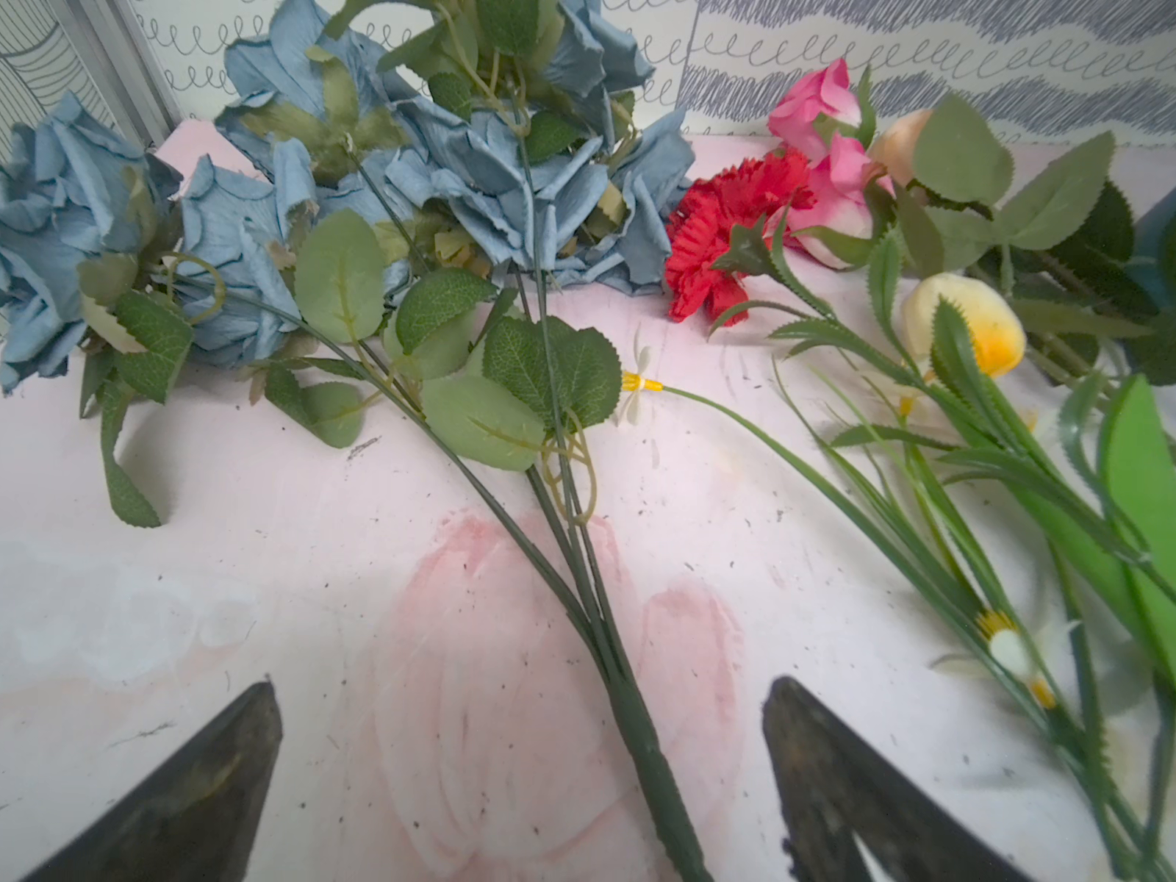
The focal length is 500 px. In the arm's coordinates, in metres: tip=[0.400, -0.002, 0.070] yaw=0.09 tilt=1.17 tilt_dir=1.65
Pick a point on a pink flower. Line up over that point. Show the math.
Pink flower: pixel (838, 176)
Spot straight below the gripper: (520, 756)
Error right in the picture ≈ 0.151 m
Error up in the picture ≈ 0.211 m
Picture right, in the arm's axes = (cos(yaw), sin(yaw)) = (cos(0.09), sin(0.09)) = (0.996, 0.090)
Picture up, in the arm's axes = (-sin(yaw), cos(yaw)) = (-0.090, 0.996)
Move = error right * picture right + error up * picture up = 0.151 * (0.996, 0.090) + 0.211 * (-0.090, 0.996) = (0.131, 0.224) m
Goal = tip + move = (0.400, -0.002) + (0.131, 0.224) = (0.531, 0.222) m
Length of the move = sqrt(0.131^2 + 0.224^2) = 0.259 m
Lined up before the move (within 0.02 m)? 0.259 >= 0.02, so no
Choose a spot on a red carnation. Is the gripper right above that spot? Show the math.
Red carnation: pixel (745, 194)
Spot straight below the gripper: (520, 756)
Error right in the picture ≈ 0.091 m
Error up in the picture ≈ 0.173 m
Picture right, in the arm's axes = (cos(yaw), sin(yaw)) = (cos(0.09), sin(0.09)) = (0.996, 0.090)
Picture up, in the arm's axes = (-sin(yaw), cos(yaw)) = (-0.090, 0.996)
Move = error right * picture right + error up * picture up = 0.091 * (0.996, 0.090) + 0.173 * (-0.090, 0.996) = (0.075, 0.180) m
Goal = tip + move = (0.400, -0.002) + (0.075, 0.180) = (0.475, 0.178) m
Length of the move = sqrt(0.075^2 + 0.180^2) = 0.195 m
Lined up (within 0.02 m)? 0.195 >= 0.02, so no
